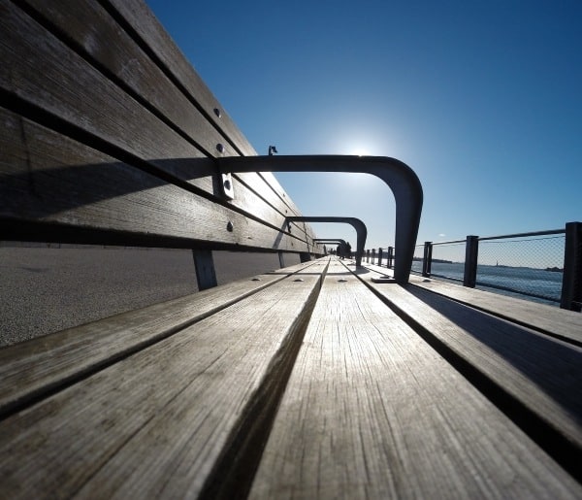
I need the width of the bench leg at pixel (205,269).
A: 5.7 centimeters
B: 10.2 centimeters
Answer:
A
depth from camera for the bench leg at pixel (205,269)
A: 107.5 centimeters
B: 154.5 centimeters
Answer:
A
